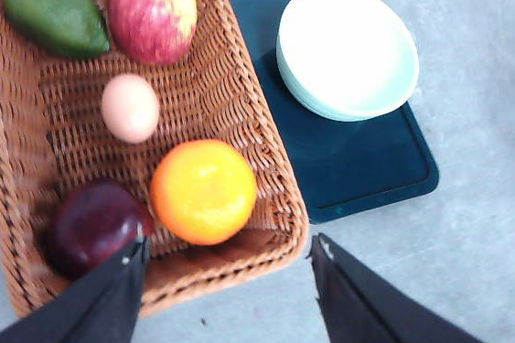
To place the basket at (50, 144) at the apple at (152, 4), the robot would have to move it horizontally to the right in the image.
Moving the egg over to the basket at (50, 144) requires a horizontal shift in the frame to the left.
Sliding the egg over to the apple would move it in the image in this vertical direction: up.
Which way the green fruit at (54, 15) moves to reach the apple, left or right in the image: right.
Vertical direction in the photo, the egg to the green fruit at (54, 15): up.
